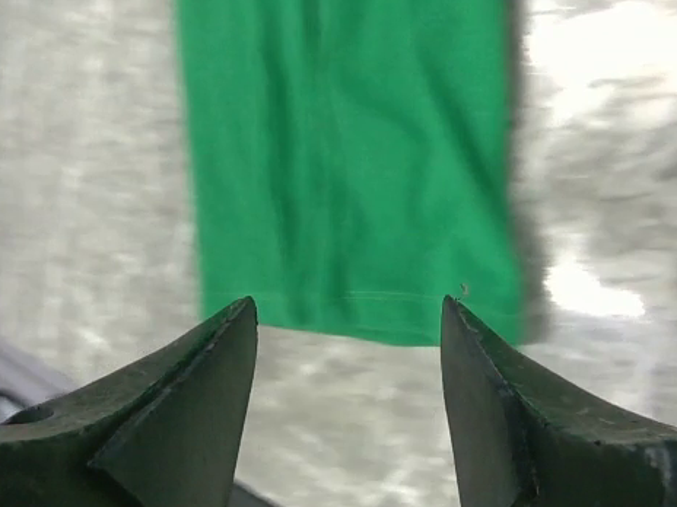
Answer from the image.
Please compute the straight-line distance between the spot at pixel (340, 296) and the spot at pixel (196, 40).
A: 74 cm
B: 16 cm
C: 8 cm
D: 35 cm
B

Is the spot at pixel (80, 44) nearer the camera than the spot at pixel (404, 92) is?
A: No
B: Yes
A

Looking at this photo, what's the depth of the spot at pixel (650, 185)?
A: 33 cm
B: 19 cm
B

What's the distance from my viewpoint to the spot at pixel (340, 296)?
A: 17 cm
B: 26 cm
B

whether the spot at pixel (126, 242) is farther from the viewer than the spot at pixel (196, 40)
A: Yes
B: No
A

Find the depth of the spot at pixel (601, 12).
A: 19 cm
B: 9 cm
A

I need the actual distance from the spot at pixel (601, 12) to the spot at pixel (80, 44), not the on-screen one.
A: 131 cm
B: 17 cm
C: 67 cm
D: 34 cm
D

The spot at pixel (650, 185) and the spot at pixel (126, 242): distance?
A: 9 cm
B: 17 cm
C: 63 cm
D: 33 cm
D

